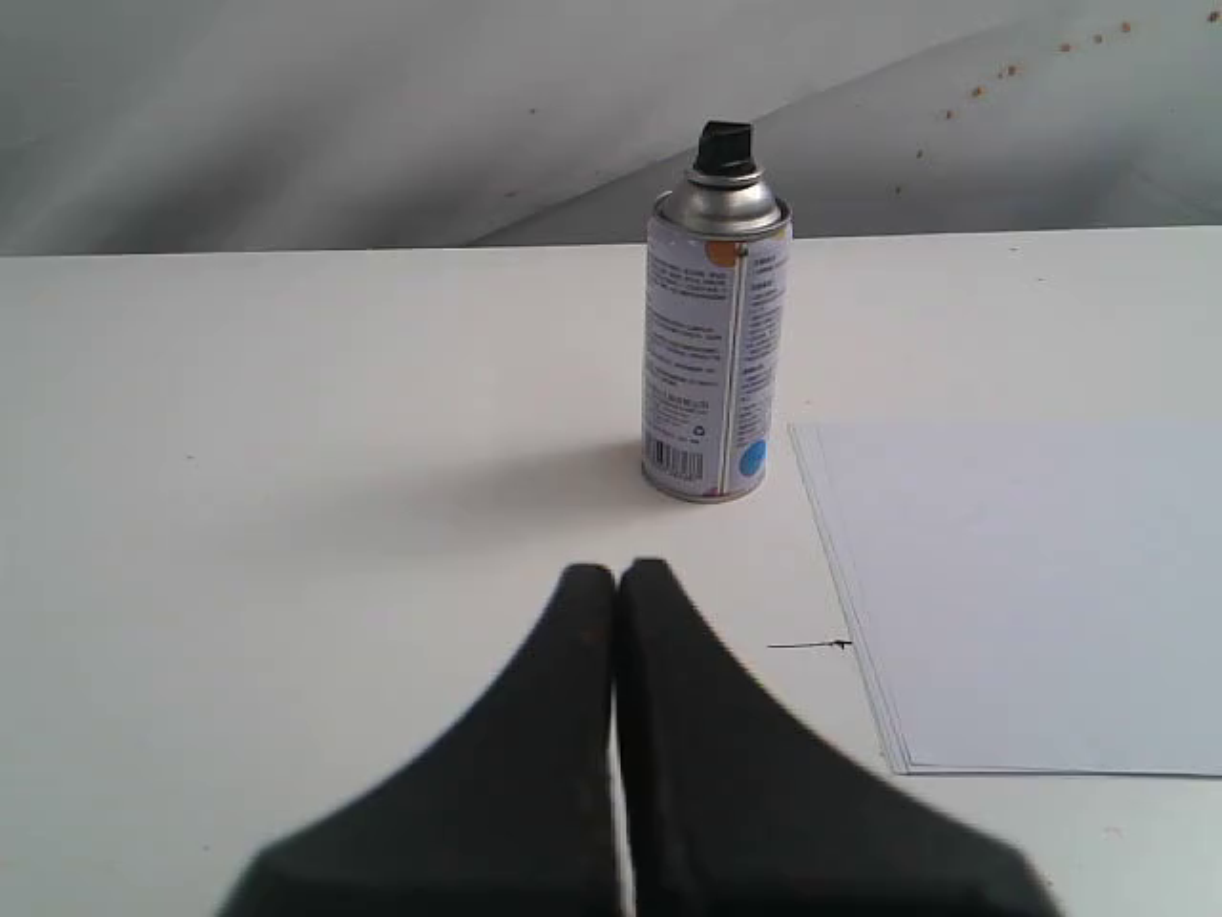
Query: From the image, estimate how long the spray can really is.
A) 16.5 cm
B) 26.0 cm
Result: A
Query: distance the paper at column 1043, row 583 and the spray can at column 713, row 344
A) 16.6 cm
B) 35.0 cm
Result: A
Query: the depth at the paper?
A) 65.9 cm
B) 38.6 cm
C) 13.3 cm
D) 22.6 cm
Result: B
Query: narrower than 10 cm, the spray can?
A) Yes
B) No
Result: A
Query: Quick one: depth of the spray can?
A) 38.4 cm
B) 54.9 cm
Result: A
